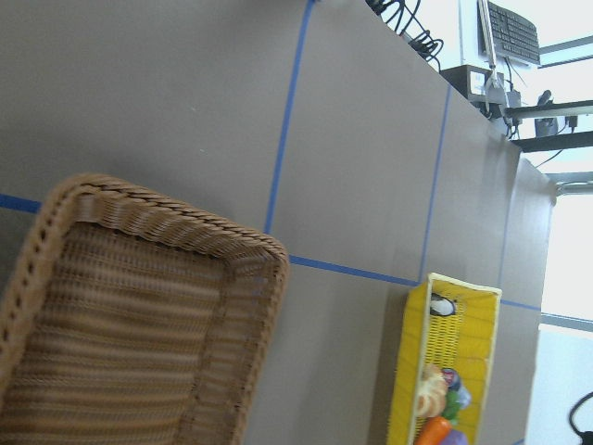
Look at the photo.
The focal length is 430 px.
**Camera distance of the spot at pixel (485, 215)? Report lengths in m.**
Roughly 1.004 metres.

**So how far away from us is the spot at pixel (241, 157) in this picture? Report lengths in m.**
Somewhere near 0.501 metres.

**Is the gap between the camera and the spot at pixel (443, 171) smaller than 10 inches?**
No.

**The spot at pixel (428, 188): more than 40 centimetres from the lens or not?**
Yes.

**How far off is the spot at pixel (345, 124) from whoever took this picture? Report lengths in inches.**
The camera is 24.9 inches from the spot at pixel (345, 124).

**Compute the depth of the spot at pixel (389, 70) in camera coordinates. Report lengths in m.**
It's roughly 0.707 metres from the lens.

